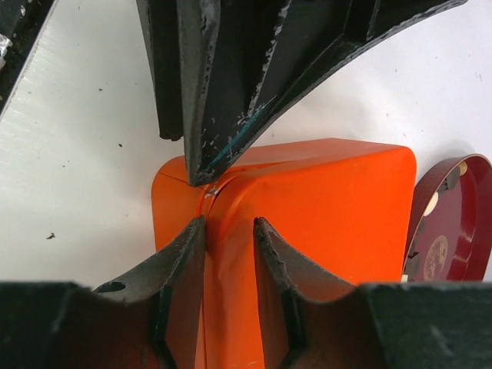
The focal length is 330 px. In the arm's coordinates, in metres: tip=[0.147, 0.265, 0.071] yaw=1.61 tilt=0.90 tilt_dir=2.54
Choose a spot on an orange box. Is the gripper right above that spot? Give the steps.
Orange box: at (330, 186)
Where the gripper would land: (228, 223)
Offset right in the picture ≈ 0.069 m
Offset up in the picture ≈ 0.008 m
Picture right, in the arm's axes = (cos(yaw), sin(yaw)) = (cos(1.61), sin(1.61)) = (-0.039, 0.999)
Picture up, in the arm's axes = (-sin(yaw), cos(yaw)) = (-0.999, -0.039)
Move = offset right × picture right + offset up × picture up = 0.069 × (-0.039, 0.999) + 0.008 × (-0.999, -0.039) = (-0.011, 0.069) m
Target = tip + move = (0.147, 0.265) + (-0.011, 0.069) = (0.136, 0.334) m
Distance to move = √((-0.011)² + 0.069²) = 0.070 m
Lined up (within 0.02 m)? 0.070 ≥ 0.02, so no
